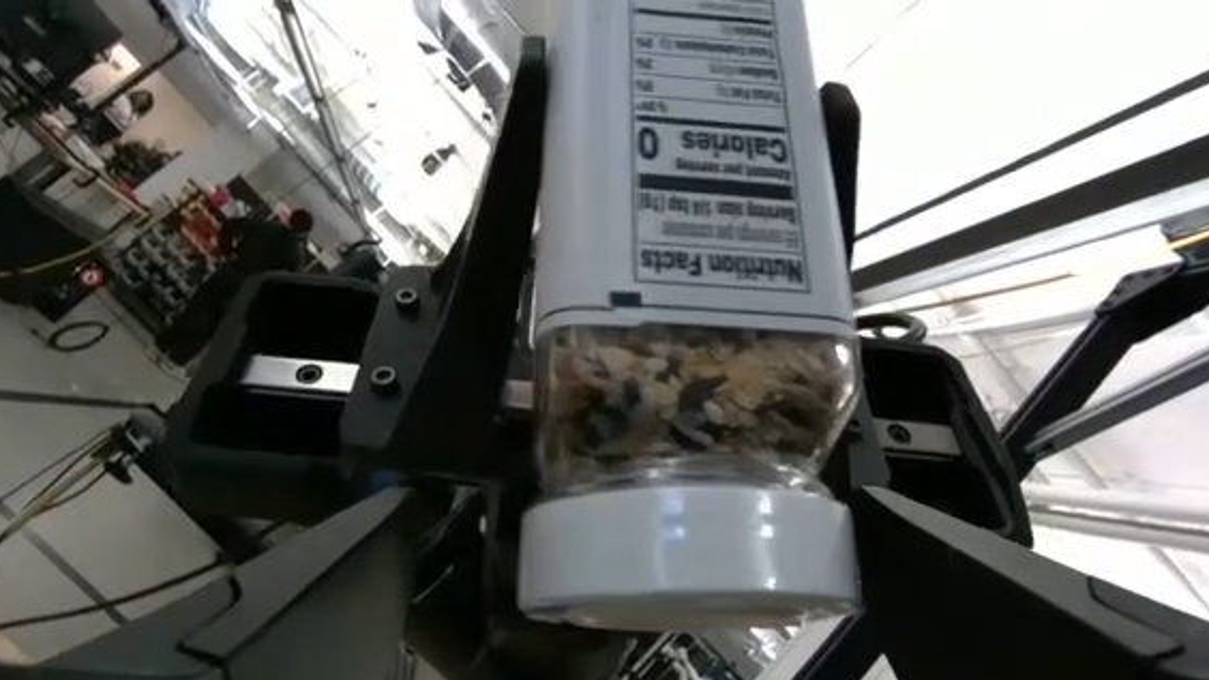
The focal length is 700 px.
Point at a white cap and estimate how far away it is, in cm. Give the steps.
Position in the image: (678, 556)
Edge pixels: (519, 557), (854, 557)
Size in the image = 854 - 519 = 335 px
True size ≈ 4.1 cm
Depth = focal length · true size / size in the image = 700 · 4.1 / 335 = 8.6 cm
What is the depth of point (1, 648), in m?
0.623
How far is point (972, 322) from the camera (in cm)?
228.3
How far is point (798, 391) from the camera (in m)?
0.088
